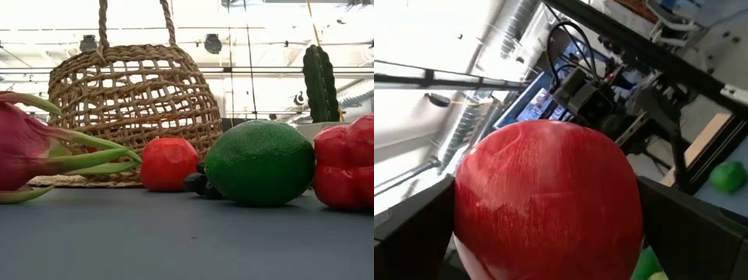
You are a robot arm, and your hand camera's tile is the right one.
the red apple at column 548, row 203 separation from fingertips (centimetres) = 3
